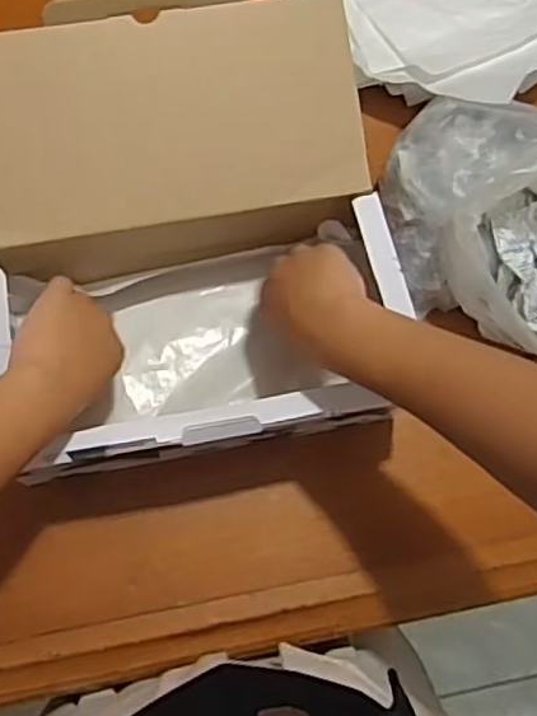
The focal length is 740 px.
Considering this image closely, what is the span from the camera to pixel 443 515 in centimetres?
58.2

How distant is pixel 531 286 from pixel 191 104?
0.944 ft

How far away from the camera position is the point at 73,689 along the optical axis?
524 millimetres

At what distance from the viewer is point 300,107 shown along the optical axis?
1.649ft

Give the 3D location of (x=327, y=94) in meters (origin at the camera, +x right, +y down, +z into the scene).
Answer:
(0.041, -0.185, 0.503)

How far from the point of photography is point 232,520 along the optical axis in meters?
0.543

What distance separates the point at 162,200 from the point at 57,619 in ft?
0.989

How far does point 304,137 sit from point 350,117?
0.118 ft

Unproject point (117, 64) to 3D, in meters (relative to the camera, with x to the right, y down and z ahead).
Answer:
(-0.105, -0.204, 0.482)

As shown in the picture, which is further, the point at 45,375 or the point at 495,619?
the point at 495,619

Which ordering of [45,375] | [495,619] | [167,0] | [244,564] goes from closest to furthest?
1. [45,375]
2. [167,0]
3. [244,564]
4. [495,619]

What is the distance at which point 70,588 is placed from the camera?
0.533 metres

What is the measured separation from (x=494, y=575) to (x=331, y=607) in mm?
122

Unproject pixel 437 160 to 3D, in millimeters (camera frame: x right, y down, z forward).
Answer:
(127, -153, 568)

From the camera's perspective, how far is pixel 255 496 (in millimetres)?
545

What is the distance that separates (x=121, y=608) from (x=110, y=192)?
292 mm

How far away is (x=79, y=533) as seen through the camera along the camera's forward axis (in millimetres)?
538

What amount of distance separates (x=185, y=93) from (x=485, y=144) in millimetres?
231

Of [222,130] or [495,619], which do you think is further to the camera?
[495,619]

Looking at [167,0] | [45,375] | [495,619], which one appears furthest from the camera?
[495,619]

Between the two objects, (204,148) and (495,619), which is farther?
(495,619)

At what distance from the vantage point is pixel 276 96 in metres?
0.502

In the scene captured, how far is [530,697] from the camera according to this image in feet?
4.024
